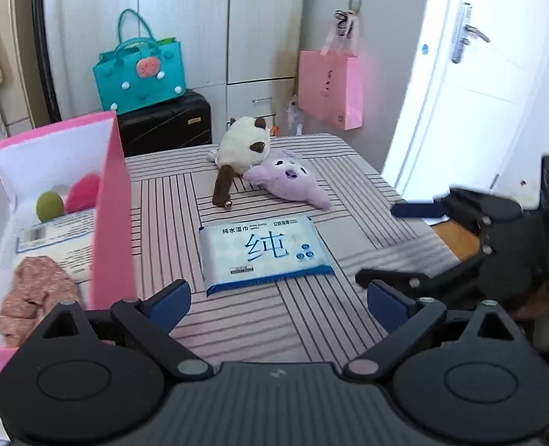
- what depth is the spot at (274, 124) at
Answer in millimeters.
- Approximately 1362 millimeters.
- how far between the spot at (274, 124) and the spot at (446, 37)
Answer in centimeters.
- Just about 90.4 centimeters.
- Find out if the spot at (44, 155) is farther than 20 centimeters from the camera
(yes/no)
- yes
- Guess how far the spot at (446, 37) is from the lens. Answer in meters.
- I'd say 0.624 meters.
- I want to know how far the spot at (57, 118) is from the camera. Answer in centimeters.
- Close to 84.5 centimeters.
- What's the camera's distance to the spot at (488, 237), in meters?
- Roughly 0.173 meters.
